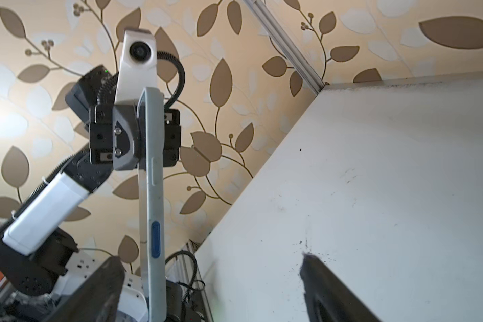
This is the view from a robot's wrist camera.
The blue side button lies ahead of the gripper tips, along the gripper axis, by 2 in.
